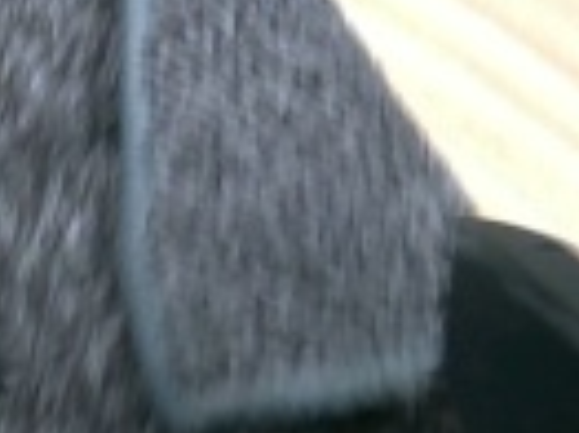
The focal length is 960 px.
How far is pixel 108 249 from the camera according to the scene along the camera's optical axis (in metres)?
0.146

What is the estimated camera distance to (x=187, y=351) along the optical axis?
0.443 ft

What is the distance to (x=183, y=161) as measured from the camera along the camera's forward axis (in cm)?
15.6

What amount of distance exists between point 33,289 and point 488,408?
73 mm

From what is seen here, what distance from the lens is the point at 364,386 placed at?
139 mm

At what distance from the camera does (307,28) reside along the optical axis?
178mm

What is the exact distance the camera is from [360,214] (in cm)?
16.1

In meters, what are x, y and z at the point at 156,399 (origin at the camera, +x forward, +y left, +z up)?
(0.133, 0.019, -0.026)

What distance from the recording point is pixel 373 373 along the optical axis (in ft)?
0.461

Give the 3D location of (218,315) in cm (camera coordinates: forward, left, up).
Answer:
(14.0, 1.1, -1.4)

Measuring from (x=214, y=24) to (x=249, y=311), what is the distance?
58mm

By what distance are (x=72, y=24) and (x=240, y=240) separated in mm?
52

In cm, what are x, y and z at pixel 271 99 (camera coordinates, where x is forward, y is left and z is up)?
(16.7, 0.4, 2.0)

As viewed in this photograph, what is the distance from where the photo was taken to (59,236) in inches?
5.78

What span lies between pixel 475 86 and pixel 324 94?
0.102 ft

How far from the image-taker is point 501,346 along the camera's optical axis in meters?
0.090
